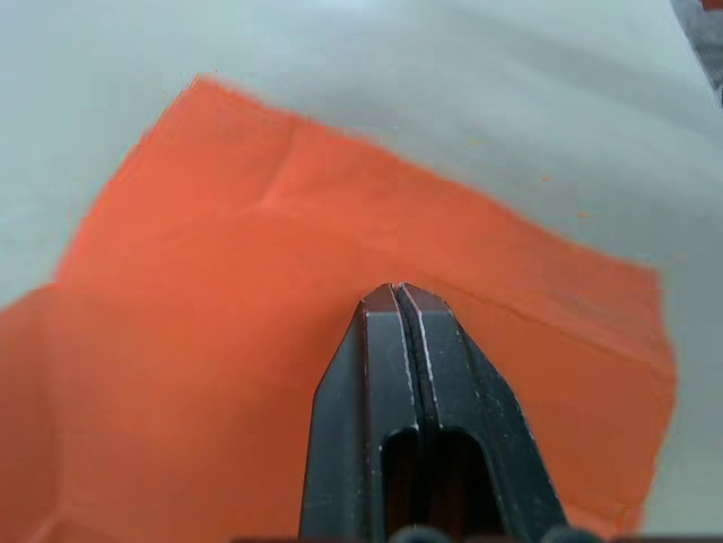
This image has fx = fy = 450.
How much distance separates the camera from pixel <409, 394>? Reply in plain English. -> The depth of pixel <409, 394> is 0.061 m.
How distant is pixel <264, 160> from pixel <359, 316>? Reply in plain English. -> Pixel <359, 316> and pixel <264, 160> are 0.060 m apart.
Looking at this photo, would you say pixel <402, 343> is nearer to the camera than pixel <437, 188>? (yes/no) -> Yes
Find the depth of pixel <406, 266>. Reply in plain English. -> Pixel <406, 266> sits 0.108 m from the camera.
